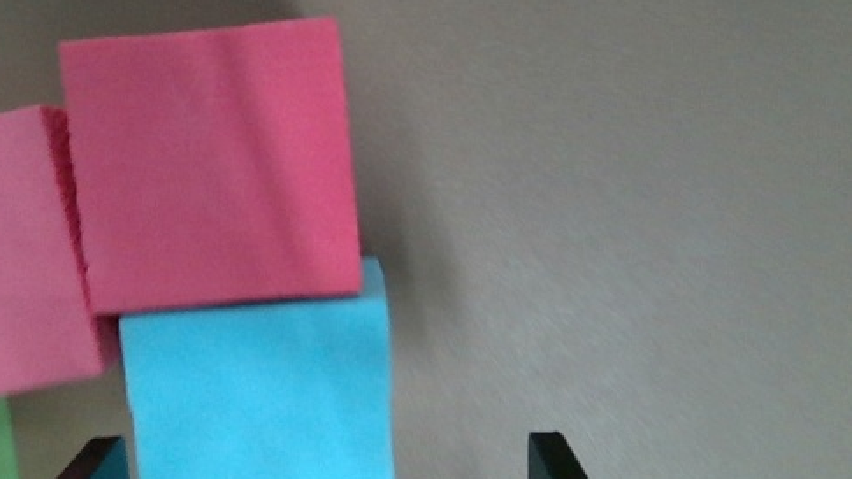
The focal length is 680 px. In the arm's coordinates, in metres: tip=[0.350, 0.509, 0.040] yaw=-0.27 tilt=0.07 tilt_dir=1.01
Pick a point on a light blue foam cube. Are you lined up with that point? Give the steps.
Light blue foam cube: pixel (264, 439)
Where the gripper would land: (329, 443)
Error right in the picture: about -0.013 m
Error up in the picture: about 0.007 m
Picture right, in the arm's axes = (cos(yaw), sin(yaw)) = (cos(-0.27), sin(-0.27)) = (0.964, -0.267)
Picture up, in the arm's axes = (-sin(yaw), cos(yaw)) = (0.267, 0.964)
Move = error right * picture right + error up * picture up = -0.013 * (0.964, -0.267) + 0.007 * (0.267, 0.964) = (-0.011, 0.010) m
Goal = tip + move = (0.350, 0.509) + (-0.011, 0.010) = (0.339, 0.519) m
Distance to move = sqrt((-0.011)^2 + 0.010^2) = 0.015 m
Lined up (within 0.02 m)? 0.015 < 0.02, so yes
